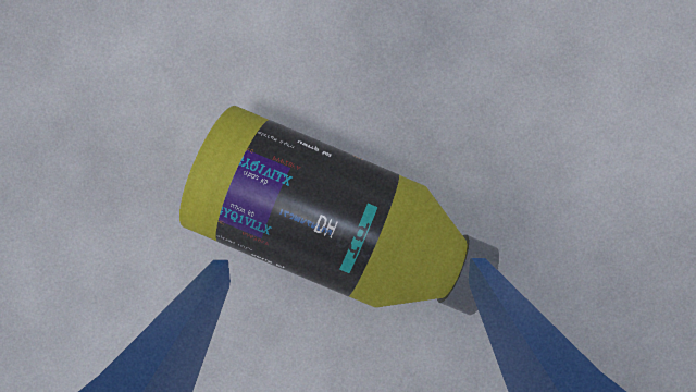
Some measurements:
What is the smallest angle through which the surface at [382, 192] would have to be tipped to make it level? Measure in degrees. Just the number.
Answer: 41
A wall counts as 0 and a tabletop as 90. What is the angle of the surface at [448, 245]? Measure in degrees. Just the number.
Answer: 49
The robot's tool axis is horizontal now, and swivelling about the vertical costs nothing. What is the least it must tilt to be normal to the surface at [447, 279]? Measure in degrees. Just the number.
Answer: 57
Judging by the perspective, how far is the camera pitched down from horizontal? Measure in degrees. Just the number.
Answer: 89
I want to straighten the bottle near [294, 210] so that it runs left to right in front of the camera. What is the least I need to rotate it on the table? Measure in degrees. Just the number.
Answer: 23
